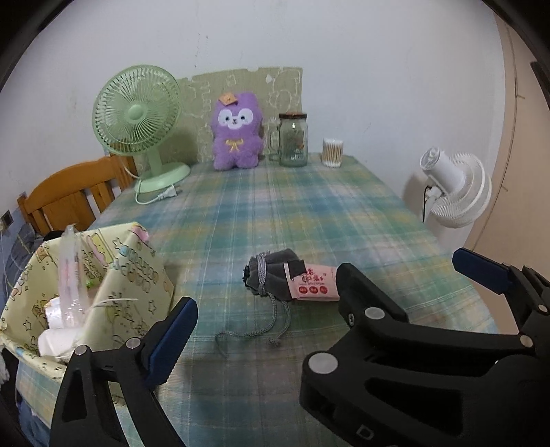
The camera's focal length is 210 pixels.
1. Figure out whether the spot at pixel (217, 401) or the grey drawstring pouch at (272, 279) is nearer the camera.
spot at pixel (217, 401)
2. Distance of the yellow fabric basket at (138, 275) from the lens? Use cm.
14.8
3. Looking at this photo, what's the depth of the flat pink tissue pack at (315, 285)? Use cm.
19.6
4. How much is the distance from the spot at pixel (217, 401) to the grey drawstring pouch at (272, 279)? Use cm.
12.6
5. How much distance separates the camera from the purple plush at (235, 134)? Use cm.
47.2
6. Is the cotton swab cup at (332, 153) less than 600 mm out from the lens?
yes
